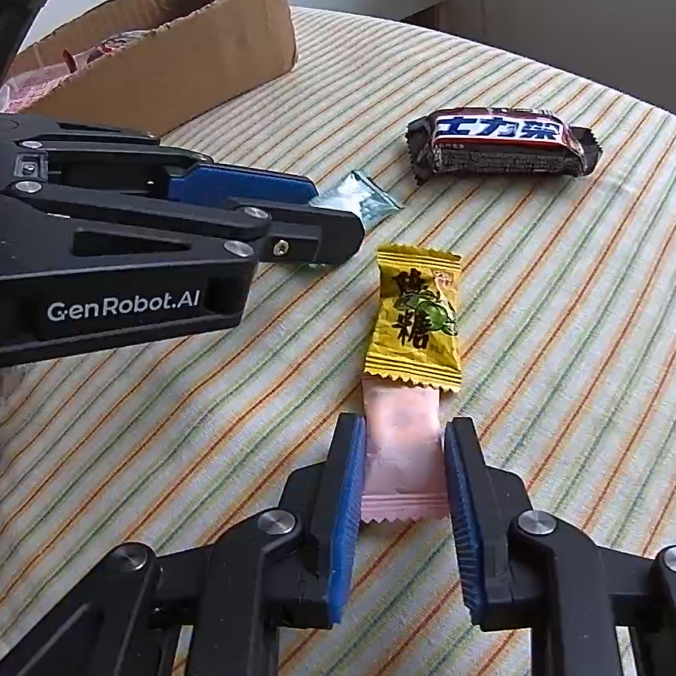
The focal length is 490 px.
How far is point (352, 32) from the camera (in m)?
0.29
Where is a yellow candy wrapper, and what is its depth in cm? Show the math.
Location: (419, 281)
Edges: (378, 312), (456, 321)
Size in pixels = sqrt((456 - 378)**2 + (321 - 312)**2) = 79 px
True size ~ 2.3 cm
Depth = focal length * true size / size in pixels = 490 * 2.3 / 79 = 14.3 cm
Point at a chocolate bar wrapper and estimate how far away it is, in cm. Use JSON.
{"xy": [459, 139], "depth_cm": 17.3}
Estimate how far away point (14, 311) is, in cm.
6.2
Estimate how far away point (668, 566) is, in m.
0.06
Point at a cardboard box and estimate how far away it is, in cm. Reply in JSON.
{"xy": [223, 37], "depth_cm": 21.5}
